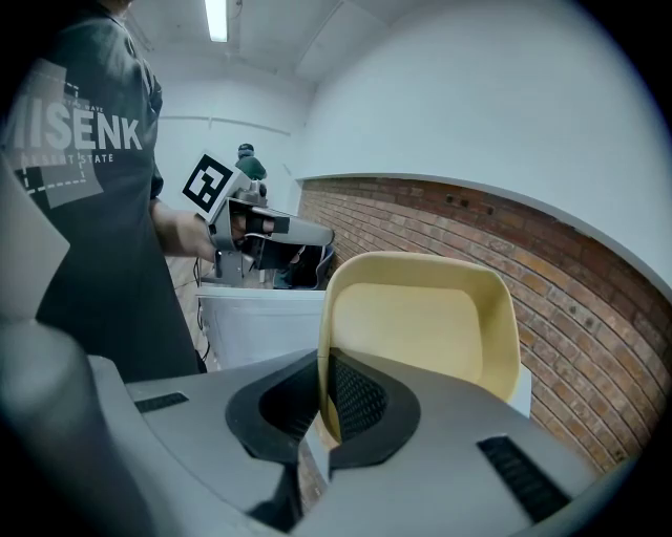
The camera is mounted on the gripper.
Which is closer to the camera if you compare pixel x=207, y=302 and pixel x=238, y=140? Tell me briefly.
From the camera's viewpoint, the closer of pixel x=207, y=302 and pixel x=238, y=140 is pixel x=207, y=302.

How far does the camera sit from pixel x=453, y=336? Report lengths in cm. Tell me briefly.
The camera is separated from pixel x=453, y=336 by 12.7 centimeters.

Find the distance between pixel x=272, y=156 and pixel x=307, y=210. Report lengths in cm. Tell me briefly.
The real-world distance between pixel x=272, y=156 and pixel x=307, y=210 is approximately 98.9 centimeters.

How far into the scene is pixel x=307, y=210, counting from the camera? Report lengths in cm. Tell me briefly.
Seen from the camera, pixel x=307, y=210 lies at a depth of 213.6 centimeters.

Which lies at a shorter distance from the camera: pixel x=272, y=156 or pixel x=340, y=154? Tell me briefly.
Looking at pixel x=272, y=156 and pixel x=340, y=154, the camera sits closer to pixel x=340, y=154.

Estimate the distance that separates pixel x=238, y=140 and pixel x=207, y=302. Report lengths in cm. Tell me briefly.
The segment joining pixel x=238, y=140 and pixel x=207, y=302 has a length of 267.0 centimeters.

